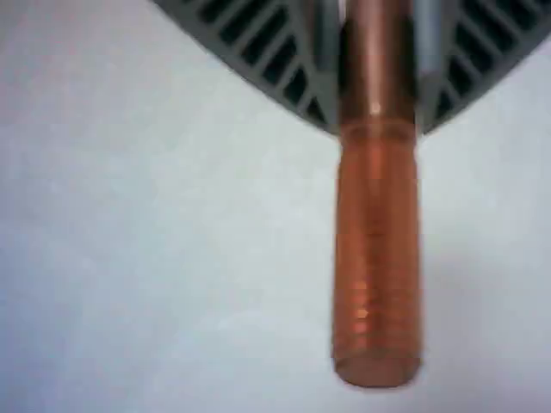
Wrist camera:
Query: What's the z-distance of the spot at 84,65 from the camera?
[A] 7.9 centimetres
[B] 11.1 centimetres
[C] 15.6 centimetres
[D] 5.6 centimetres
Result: [C]
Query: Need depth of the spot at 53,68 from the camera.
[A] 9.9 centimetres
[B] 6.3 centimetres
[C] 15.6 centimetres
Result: [C]
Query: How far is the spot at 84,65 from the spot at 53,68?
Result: 1.3 centimetres.
